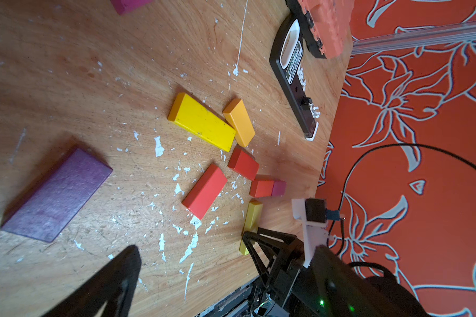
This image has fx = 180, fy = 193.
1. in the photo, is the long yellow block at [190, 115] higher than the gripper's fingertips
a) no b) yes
b) yes
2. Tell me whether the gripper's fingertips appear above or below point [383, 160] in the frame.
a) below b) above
a) below
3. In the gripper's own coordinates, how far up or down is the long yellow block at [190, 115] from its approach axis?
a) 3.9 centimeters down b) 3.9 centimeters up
b) 3.9 centimeters up
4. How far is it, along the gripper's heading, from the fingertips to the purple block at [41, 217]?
2.4 centimeters
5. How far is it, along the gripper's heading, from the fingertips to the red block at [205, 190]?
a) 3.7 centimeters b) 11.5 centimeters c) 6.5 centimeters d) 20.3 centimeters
b) 11.5 centimeters
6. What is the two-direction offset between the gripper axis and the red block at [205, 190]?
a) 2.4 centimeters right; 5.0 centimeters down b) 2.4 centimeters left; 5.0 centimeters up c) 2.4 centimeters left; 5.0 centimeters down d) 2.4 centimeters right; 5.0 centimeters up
c) 2.4 centimeters left; 5.0 centimeters down
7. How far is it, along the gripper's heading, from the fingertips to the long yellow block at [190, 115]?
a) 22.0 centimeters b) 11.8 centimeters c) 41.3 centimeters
b) 11.8 centimeters
